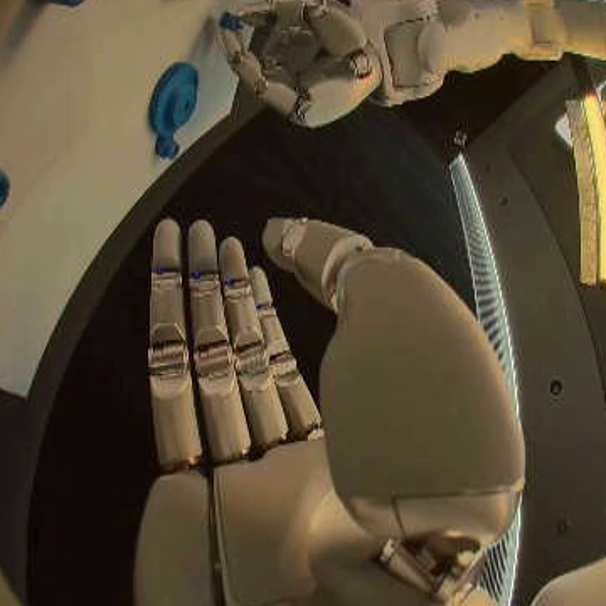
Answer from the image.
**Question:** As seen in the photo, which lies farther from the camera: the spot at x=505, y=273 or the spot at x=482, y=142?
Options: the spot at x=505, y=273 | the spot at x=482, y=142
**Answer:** the spot at x=482, y=142

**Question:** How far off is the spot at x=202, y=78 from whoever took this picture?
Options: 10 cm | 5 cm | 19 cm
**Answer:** 19 cm

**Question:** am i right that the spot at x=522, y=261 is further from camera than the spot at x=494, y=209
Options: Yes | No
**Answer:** No

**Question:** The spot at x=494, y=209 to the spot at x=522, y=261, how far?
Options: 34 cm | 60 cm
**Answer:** 60 cm

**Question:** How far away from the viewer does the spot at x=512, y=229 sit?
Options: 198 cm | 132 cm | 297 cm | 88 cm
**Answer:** 132 cm

